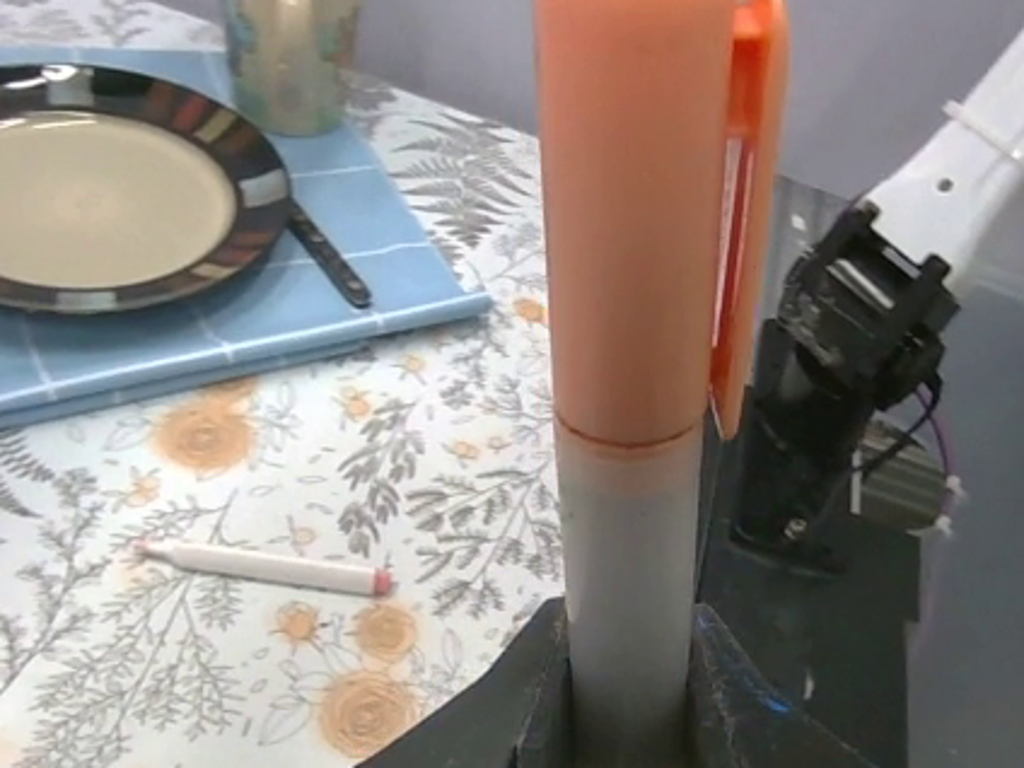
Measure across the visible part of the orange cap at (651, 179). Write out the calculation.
Real size ≈ 2.0 cm
Endpoints: (544, 184), (771, 175)
Apparent size = √((771 - 544)² + (184 - 175)²) = 227 px
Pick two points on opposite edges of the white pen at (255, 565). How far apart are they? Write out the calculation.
Real size ≈ 11.3 cm
Endpoints: (136, 549), (392, 584)
Apparent size = √((392 - 136)² + (584 - 549)²) = 258 px
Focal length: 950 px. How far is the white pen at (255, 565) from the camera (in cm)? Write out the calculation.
Depth = focal length × real size / apparent size = 950 × 11.3 / 258 = 41.6 cm
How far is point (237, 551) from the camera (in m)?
0.426
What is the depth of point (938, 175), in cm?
46.0
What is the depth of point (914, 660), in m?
0.511
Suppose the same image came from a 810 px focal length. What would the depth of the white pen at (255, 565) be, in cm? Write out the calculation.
Depth = focal length × real size / apparent size = 810 × 11.3 / 258 = 35.5 cm
